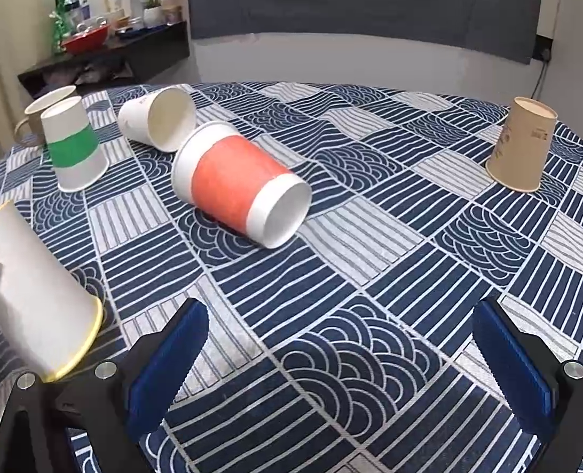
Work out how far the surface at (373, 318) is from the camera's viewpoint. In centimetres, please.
Its depth is about 20 cm.
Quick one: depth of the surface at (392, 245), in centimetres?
24 cm or so.
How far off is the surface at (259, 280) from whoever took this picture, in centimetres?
Around 22 cm.
